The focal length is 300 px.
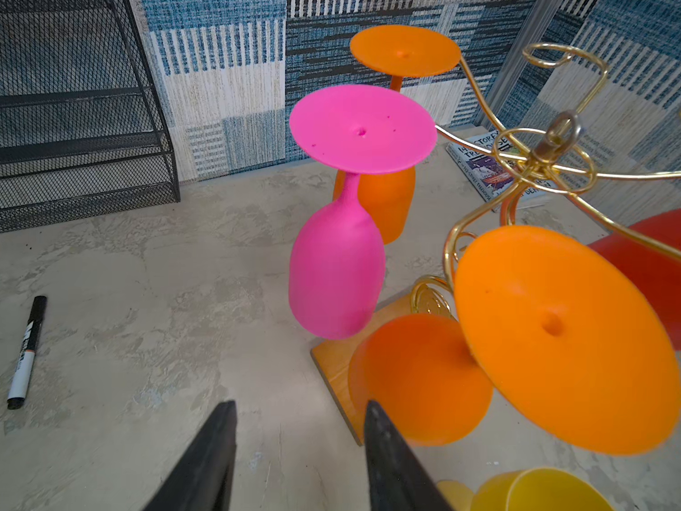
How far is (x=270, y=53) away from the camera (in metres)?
0.508

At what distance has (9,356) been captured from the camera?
0.353 meters

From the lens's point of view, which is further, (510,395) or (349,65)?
(349,65)

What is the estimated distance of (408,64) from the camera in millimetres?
207

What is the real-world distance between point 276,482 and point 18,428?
0.314 meters

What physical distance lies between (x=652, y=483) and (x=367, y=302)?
1.467 feet

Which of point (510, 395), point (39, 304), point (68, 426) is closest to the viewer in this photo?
point (510, 395)

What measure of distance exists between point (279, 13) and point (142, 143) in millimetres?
296

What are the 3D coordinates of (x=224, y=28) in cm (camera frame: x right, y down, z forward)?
(-18.4, -33.7, 44.9)

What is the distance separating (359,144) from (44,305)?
0.524 m

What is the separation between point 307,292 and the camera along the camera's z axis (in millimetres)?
236

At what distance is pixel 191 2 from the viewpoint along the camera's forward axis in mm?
405

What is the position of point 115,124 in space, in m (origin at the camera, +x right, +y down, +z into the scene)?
(-0.375, -0.205, 0.450)

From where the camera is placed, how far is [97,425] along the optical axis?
0.336 meters

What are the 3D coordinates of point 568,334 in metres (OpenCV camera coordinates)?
(0.079, 0.026, 0.122)

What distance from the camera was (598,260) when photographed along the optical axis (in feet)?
0.447

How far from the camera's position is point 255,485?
0.340 meters

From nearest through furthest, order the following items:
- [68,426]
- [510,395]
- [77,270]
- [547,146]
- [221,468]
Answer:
1. [221,468]
2. [510,395]
3. [547,146]
4. [68,426]
5. [77,270]

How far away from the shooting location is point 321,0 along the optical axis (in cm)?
48.9

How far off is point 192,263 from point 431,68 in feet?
1.416

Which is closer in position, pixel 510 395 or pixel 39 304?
pixel 510 395

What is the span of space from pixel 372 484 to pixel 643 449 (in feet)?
0.263

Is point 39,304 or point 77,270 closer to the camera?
point 39,304
